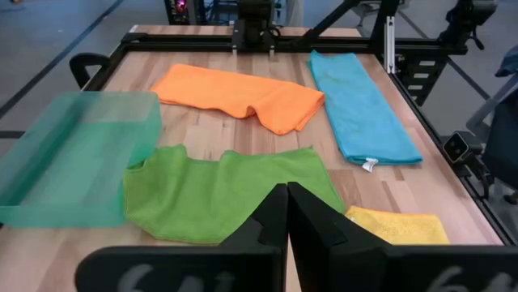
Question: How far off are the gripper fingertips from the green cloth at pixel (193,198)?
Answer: 32.1cm

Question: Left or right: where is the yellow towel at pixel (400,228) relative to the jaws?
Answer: right

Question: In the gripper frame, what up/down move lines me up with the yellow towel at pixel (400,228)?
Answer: 18.5cm down

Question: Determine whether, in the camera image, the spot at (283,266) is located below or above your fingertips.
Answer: below

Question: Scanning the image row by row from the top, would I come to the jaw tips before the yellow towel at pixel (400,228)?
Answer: yes

